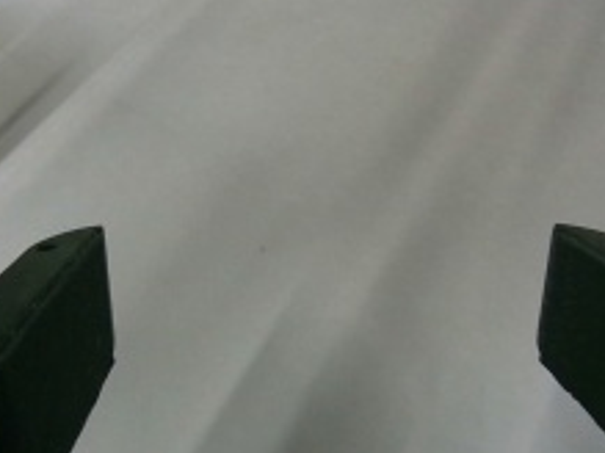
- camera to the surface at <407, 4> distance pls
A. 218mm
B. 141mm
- A.
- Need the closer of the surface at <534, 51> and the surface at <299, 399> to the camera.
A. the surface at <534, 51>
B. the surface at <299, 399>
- B.
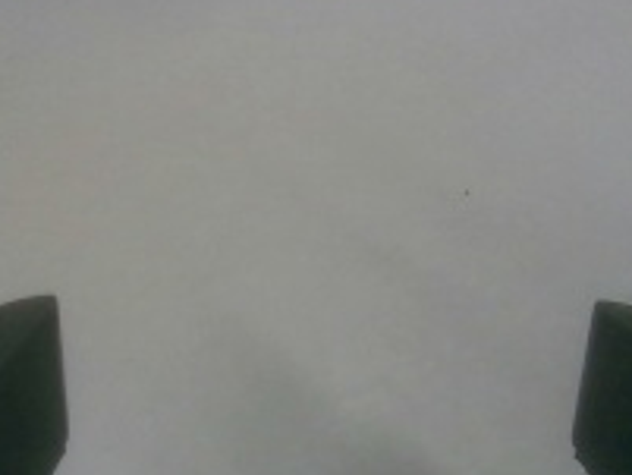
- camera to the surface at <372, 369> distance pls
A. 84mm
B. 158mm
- B.
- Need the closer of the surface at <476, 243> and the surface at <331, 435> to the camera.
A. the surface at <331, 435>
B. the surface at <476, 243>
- A.
